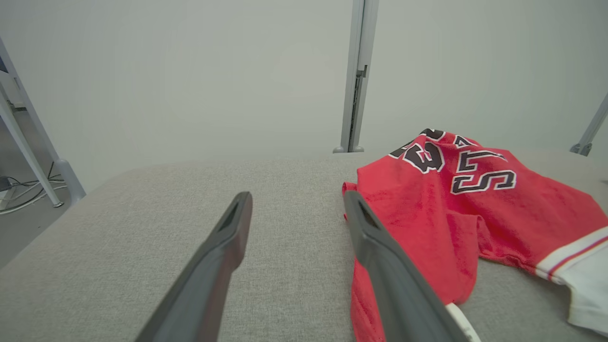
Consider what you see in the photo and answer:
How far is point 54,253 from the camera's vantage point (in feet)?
0.870

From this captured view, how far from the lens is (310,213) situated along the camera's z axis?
308 mm

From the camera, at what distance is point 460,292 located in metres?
0.185

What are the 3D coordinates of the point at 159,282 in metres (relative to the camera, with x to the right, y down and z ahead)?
(-0.142, 0.100, 0.224)

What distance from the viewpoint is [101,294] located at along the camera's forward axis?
21.4cm

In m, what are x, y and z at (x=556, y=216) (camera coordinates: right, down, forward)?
(0.272, 0.039, 0.236)

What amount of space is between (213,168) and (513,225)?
1.470 ft

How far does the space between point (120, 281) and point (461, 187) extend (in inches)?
15.53

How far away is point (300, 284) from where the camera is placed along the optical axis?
0.220 m

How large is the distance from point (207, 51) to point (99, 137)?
0.498m

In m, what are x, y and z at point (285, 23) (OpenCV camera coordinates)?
(-0.052, -0.446, 0.650)

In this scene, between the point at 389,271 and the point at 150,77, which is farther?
the point at 150,77

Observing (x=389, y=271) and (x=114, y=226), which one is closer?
(x=389, y=271)

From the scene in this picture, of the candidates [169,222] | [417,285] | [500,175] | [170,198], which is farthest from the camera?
[170,198]

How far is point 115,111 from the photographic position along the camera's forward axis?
74.5cm

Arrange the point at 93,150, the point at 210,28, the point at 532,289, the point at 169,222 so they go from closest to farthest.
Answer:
the point at 532,289 → the point at 169,222 → the point at 210,28 → the point at 93,150

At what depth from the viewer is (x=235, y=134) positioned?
31.95 inches

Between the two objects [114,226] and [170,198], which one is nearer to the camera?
[114,226]

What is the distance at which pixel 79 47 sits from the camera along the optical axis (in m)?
0.637

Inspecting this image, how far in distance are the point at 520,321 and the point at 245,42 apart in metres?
0.795

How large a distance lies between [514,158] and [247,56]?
685 millimetres

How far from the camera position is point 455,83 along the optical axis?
2.534ft

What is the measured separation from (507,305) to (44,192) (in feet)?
5.251
